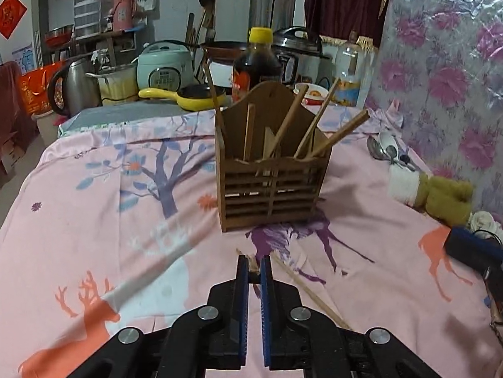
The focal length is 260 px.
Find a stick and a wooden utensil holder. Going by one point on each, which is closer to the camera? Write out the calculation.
Stick: pixel (362, 115), depth ≈ 25.9 cm
Wooden utensil holder: pixel (265, 189), depth ≈ 33.6 cm
Comparison: 25.9 < 33.6
Answer: stick
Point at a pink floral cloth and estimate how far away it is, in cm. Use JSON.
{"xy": [111, 238], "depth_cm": 32.8}
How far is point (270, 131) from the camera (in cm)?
33.4
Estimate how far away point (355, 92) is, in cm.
77.5
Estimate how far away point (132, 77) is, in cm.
77.4
